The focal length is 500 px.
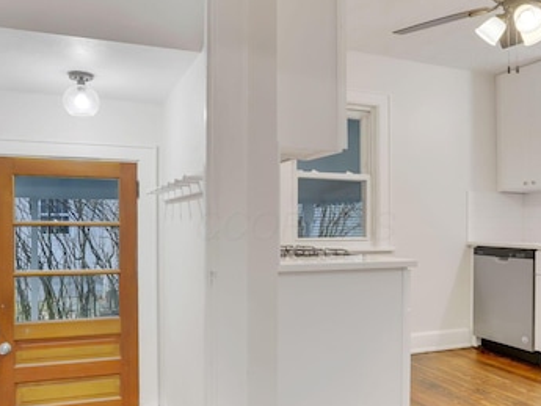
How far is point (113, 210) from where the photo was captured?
348 cm

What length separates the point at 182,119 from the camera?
9.62ft

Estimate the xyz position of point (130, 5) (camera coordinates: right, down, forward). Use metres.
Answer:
(-0.68, -0.96, 2.54)

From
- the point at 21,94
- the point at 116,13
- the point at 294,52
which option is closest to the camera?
the point at 294,52

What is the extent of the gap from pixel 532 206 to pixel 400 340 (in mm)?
3203

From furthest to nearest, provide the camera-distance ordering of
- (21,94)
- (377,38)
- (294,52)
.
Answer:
1. (377,38)
2. (21,94)
3. (294,52)

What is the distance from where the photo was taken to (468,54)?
13.9 feet

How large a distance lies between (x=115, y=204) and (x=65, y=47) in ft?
3.95

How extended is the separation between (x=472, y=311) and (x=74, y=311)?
3353 mm

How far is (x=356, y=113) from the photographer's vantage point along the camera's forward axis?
171 inches

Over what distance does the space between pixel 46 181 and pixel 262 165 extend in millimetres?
2024

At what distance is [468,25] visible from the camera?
3.61 meters

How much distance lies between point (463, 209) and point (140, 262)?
2.94 m

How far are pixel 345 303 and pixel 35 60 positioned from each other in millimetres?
2029

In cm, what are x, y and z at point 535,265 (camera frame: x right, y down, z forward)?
(211, 50, 388)

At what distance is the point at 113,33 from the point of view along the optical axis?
252cm

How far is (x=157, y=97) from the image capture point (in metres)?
3.45

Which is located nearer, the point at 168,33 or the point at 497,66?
the point at 168,33

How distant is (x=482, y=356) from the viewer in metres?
4.18

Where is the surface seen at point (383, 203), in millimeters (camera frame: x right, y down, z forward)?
(973, 4, 4281)

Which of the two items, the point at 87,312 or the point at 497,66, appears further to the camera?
the point at 497,66

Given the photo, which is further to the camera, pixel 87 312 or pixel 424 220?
pixel 424 220

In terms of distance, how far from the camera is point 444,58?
4377mm
